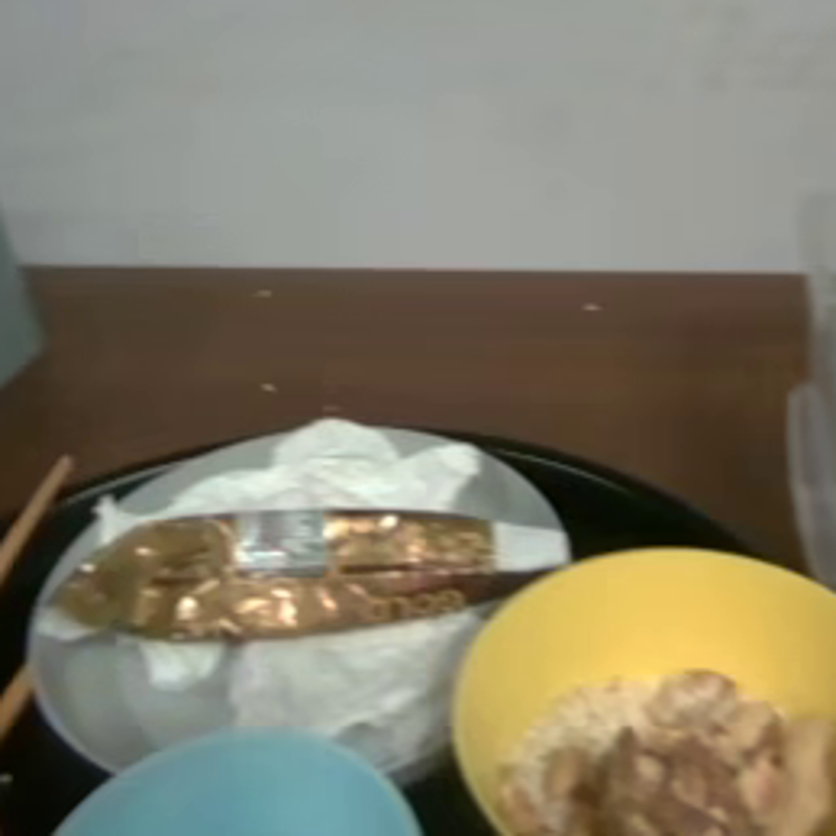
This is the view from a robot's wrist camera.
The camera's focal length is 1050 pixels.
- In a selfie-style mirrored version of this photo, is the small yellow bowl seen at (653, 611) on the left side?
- Yes
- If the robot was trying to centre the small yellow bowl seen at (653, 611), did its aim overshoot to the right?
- No
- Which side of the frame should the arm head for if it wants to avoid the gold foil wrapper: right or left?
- Right
